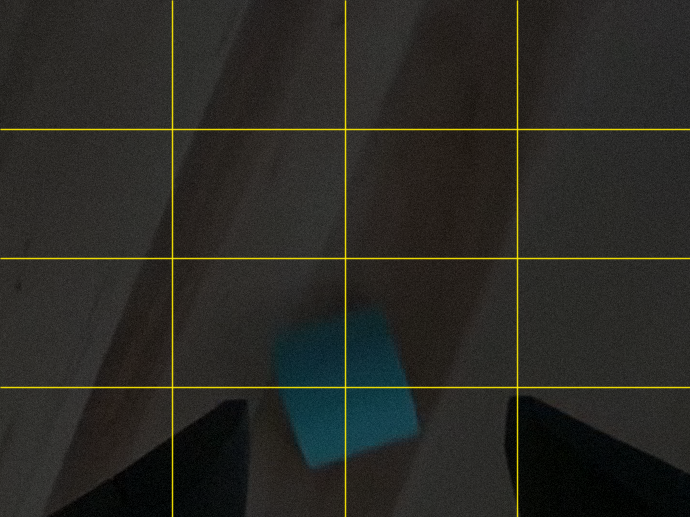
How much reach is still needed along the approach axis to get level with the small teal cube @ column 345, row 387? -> Estimated 4.2 cm.
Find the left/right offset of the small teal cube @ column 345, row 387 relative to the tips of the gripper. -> For the small teal cube @ column 345, row 387: 0.6 cm to the left.
